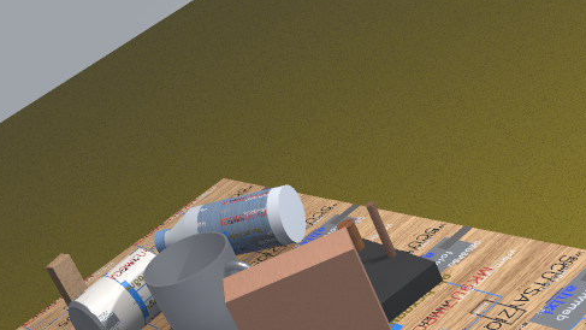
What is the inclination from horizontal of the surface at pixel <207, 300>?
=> ~88°.
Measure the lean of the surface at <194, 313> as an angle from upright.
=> ~2°.
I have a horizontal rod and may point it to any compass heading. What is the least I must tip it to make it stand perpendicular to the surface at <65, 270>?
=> ~0°.
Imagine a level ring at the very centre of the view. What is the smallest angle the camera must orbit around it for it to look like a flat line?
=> ~22°.
